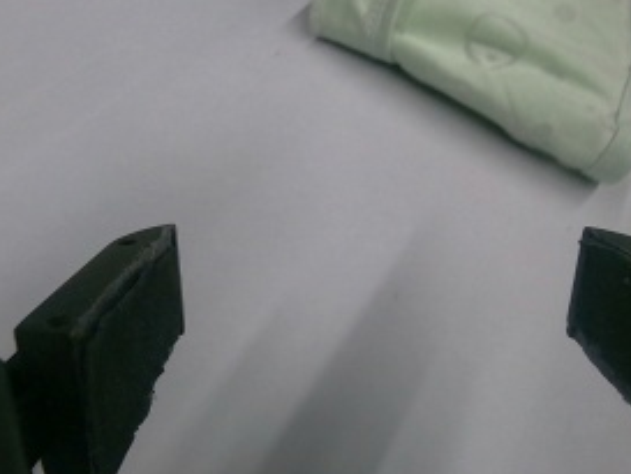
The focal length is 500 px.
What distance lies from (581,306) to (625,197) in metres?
0.123

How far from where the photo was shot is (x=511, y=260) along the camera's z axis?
0.531 ft

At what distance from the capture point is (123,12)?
183 millimetres

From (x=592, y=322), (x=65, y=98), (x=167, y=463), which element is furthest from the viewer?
(x=65, y=98)

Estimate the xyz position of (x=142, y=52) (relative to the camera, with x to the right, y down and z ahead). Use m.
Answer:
(-0.061, -0.065, 0.176)

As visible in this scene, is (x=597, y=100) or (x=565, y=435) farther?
(x=597, y=100)

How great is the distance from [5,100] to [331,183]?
0.348 feet

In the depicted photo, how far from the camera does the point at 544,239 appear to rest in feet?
0.552

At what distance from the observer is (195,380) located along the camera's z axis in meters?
0.131

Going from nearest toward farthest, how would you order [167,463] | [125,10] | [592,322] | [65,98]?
[592,322] → [167,463] → [65,98] → [125,10]

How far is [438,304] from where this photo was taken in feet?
0.493

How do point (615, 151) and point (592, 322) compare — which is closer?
point (592, 322)

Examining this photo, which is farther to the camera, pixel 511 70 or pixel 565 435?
pixel 511 70

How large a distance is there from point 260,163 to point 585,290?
105 millimetres

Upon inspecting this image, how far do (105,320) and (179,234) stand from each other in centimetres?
7.8

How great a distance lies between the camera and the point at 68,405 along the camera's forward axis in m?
0.066

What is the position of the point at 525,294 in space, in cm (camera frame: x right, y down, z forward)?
(6.7, 1.8, 15.7)

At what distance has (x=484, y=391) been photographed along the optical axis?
14.1 centimetres

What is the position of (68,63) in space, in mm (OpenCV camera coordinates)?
(-83, -58, 169)

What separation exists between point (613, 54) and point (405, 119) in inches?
3.37

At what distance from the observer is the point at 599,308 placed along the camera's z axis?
86 mm

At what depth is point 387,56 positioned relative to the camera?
18.8 cm

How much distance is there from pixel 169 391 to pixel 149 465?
1.7 cm
